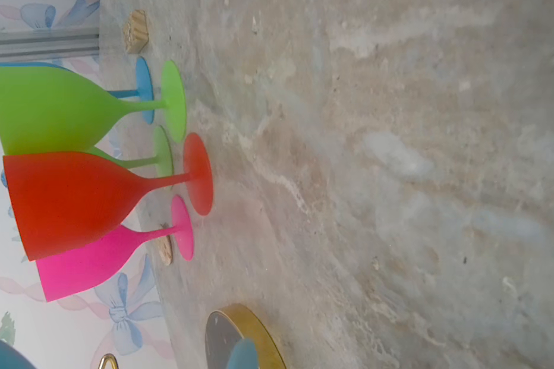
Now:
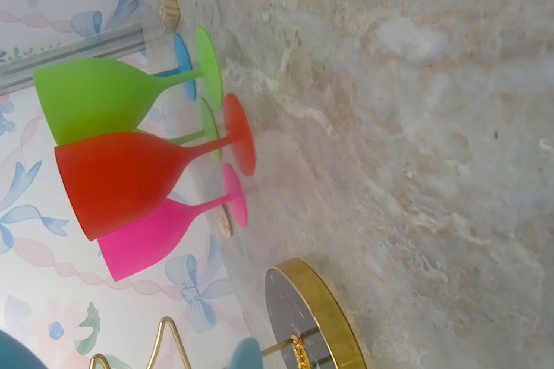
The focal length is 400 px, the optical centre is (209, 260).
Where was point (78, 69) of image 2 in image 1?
[39, 77]
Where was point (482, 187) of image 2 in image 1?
[446, 299]
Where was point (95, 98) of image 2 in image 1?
[55, 112]
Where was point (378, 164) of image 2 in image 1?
[347, 248]
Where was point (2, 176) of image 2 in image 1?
out of view
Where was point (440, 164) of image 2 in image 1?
[408, 267]
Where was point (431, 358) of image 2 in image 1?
out of view
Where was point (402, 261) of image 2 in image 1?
[356, 338]
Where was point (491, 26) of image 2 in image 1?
[475, 172]
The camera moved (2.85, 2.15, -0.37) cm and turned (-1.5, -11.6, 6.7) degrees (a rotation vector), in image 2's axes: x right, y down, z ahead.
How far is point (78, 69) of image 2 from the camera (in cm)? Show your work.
In image 1: (39, 77)
Lens distortion: small, but non-square pixels can throw off triangulation
Depth by eye ≈ 36.6 cm
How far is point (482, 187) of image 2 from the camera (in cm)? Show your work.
In image 1: (446, 299)
Lens distortion: small
Without the rotation = (446, 299) rotated by (1.5, 11.6, -6.7) degrees = (575, 256)
Disparity in x = 575 − 482 = 93 px
Pixels from centre = 575 − 209 = 366 px
Depth = (focal length × move right − pixels from centre × move ahead) ÷ disparity = (400 × 2.85 − 366 × (-0.37)) ÷ 93 = (1140 − (-135.42)) ÷ 93 = 1275.42 ÷ 93 = 13.7 cm
